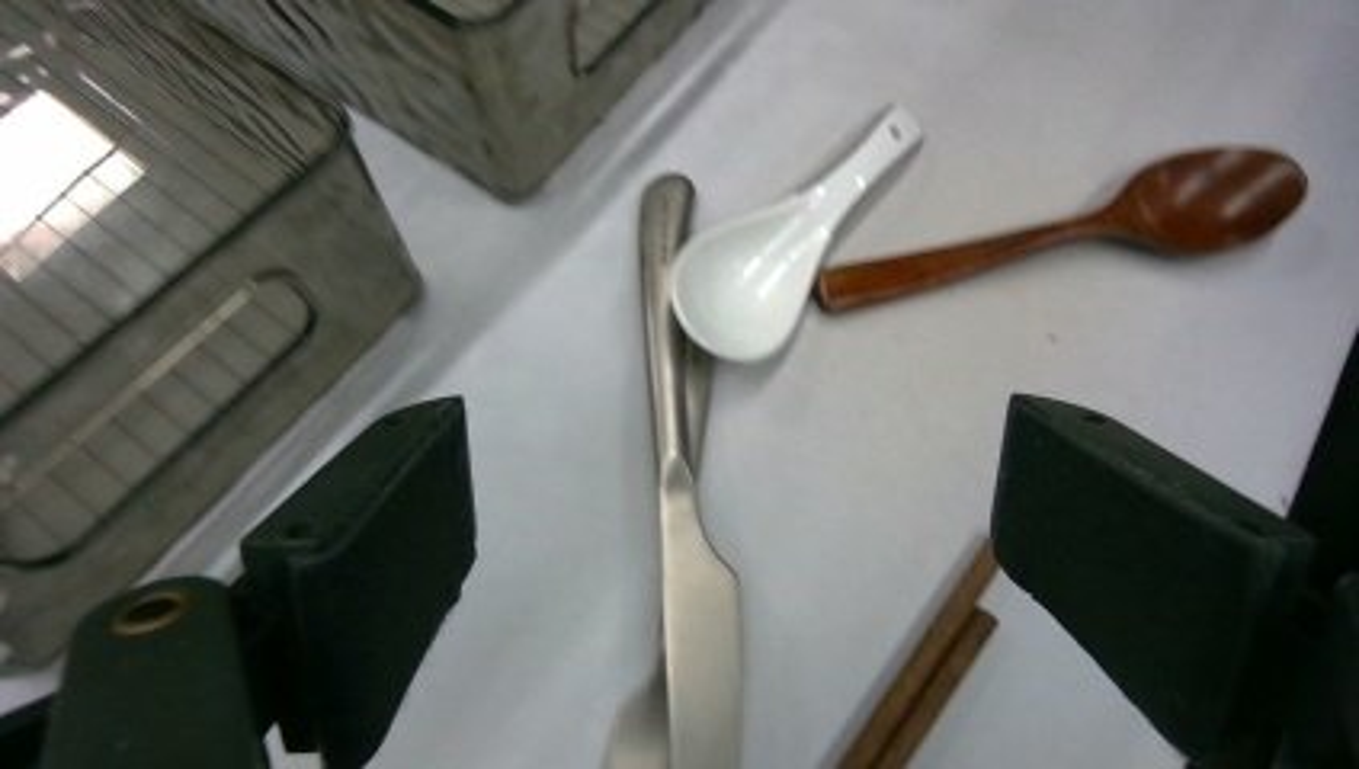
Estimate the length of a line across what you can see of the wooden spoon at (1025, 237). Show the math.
Actual size ~ 17.4 cm
Endpoints: (822, 278), (1306, 181)
Size in the image = sqrt((1306 - 822)**2 + (278 - 181)**2) = 494 px
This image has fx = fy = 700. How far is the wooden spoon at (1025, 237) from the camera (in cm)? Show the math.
Distance from the camera = focal length * actual size / size in the image = 700 * 17.4 / 494 = 24.7 cm
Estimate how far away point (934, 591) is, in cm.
20.4
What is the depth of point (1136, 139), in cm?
27.0
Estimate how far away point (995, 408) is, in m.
0.23
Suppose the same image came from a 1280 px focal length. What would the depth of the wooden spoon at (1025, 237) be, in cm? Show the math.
Distance from the camera = focal length * actual size / size in the image = 1280 * 17.4 / 494 = 45.1 cm
